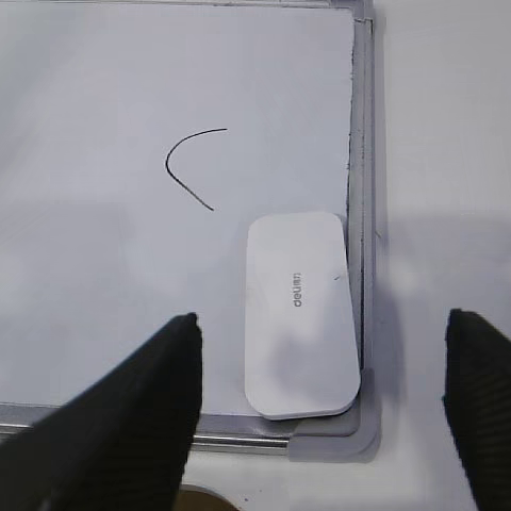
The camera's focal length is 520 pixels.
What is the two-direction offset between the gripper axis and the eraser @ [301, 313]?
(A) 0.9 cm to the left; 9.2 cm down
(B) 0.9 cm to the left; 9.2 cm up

A

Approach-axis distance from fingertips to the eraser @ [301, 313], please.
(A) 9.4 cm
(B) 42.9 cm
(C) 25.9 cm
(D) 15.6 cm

D

